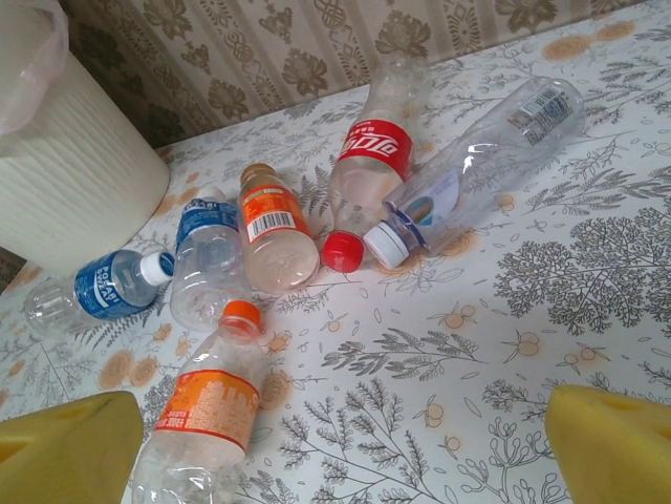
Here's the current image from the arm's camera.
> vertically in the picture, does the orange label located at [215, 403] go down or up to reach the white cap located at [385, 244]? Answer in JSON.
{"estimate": "up"}
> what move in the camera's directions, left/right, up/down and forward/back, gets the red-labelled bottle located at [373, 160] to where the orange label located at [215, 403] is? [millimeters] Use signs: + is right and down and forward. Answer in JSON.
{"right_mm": -104, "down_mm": 165, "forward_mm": -65}
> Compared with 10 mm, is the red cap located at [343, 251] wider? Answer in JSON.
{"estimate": true}
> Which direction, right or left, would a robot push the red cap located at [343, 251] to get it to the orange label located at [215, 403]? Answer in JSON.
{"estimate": "left"}
